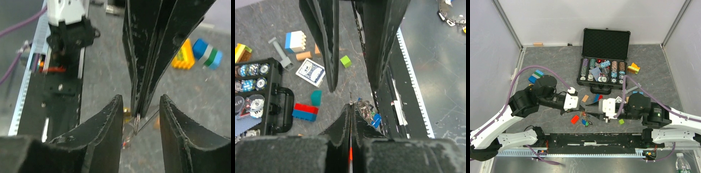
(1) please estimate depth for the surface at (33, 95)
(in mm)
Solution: 497 millimetres
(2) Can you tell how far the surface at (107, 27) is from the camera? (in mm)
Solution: 655 millimetres
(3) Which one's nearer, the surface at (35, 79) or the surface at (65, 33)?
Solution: The surface at (65, 33)
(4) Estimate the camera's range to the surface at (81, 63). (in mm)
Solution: 568 millimetres
